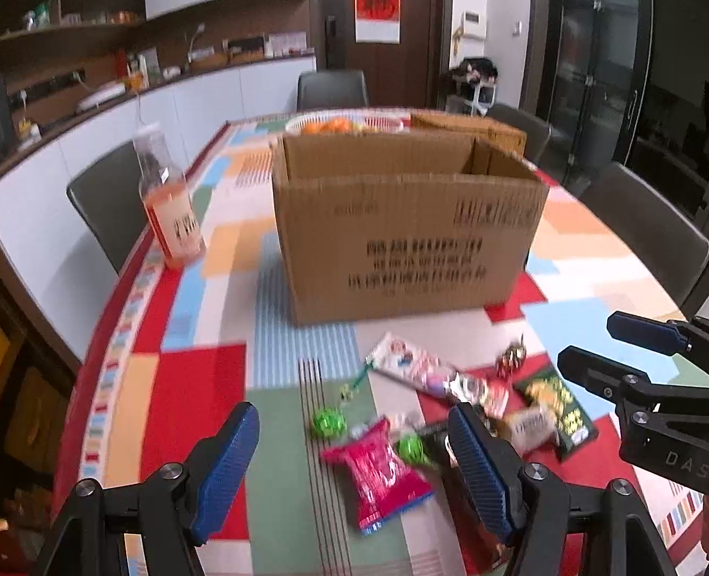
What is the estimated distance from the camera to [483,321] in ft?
1.064

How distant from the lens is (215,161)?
2.368 ft

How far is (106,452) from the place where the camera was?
203 mm

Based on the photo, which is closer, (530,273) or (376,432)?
(376,432)

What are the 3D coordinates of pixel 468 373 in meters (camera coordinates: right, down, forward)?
(0.105, 0.077, 0.278)

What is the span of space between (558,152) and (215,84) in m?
2.129

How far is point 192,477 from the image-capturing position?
67 mm

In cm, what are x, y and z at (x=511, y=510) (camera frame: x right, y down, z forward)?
(3.9, 5.2, 5.8)

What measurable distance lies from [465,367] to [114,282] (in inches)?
48.65

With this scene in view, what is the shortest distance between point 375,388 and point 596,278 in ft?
1.246

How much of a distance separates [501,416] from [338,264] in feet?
0.625

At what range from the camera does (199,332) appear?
315 millimetres

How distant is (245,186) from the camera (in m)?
0.582

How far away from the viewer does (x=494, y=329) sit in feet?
1.042

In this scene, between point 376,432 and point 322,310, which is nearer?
point 376,432

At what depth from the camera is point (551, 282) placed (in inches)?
14.84

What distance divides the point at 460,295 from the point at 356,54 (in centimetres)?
245.0

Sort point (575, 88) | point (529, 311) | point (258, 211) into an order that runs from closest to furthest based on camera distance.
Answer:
point (529, 311), point (258, 211), point (575, 88)

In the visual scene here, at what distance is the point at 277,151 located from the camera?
0.924 ft

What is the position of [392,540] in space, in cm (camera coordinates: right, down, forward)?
(2.7, 17.2, 17.3)

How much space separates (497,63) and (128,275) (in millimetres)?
2509

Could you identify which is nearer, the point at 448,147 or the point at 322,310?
the point at 322,310

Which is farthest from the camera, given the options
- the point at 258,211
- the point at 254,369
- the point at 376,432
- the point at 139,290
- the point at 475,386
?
the point at 258,211
